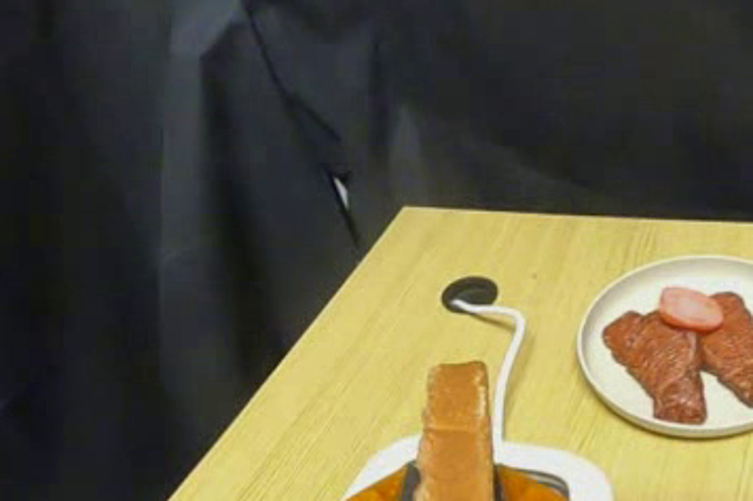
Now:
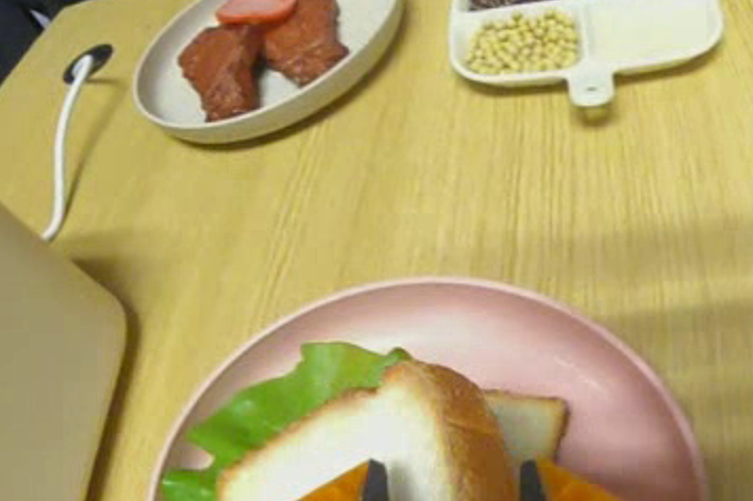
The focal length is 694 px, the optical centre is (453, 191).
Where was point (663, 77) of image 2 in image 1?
out of view
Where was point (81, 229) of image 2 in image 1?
hidden
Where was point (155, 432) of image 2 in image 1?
out of view
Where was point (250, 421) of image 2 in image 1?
out of view
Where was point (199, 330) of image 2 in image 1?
out of view
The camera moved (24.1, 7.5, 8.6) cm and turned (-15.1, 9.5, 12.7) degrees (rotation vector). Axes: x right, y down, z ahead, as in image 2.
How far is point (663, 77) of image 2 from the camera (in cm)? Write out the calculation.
Match in image 1: out of view, so can't triangulate
Depth by eye ≈ 35.0 cm
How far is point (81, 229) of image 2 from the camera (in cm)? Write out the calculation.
Match in image 1: hidden, so can't triangulate
Depth by eye ≈ 38.5 cm
